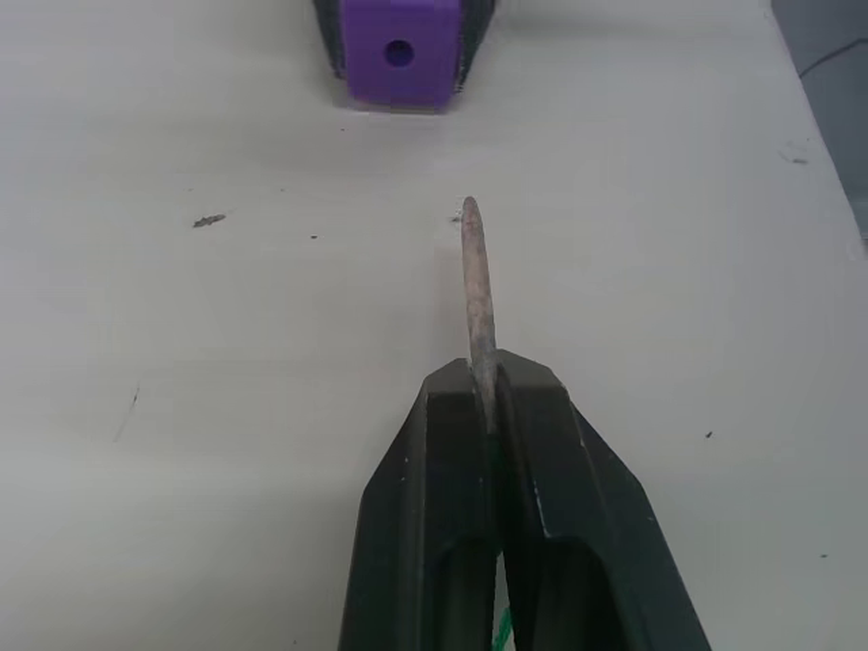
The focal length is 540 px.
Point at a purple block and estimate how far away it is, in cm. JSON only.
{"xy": [402, 44], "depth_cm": 13.6}
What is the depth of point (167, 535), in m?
0.093
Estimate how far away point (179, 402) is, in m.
0.105
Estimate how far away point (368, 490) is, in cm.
6.8
